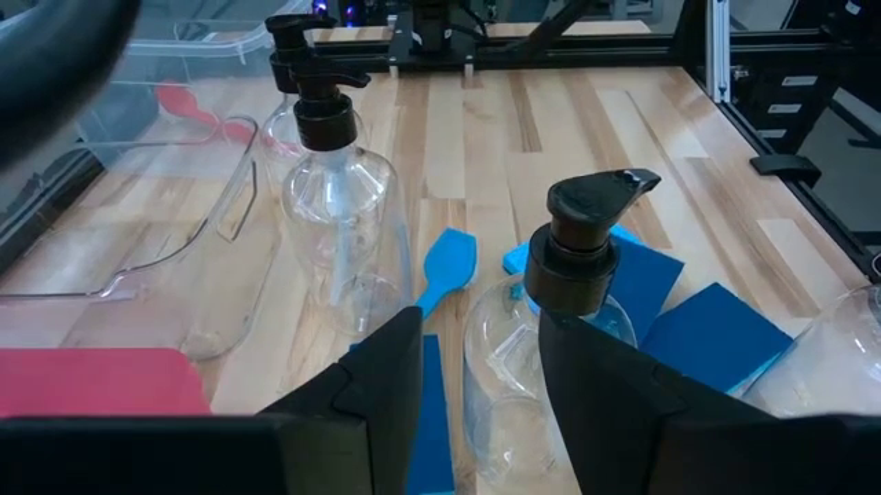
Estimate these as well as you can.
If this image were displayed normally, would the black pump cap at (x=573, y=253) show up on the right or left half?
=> right
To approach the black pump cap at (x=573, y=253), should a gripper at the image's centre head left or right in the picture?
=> right
